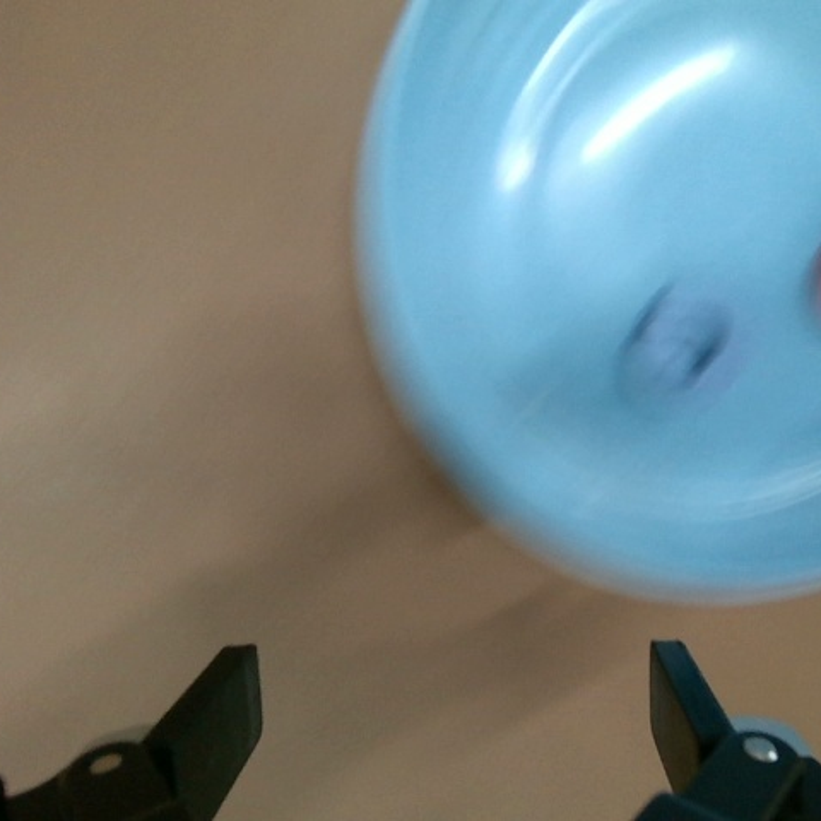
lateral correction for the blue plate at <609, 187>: Right
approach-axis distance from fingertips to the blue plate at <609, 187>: 2.5 centimeters
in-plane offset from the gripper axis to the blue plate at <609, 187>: Right: 4.1 centimeters; up: 11.8 centimeters
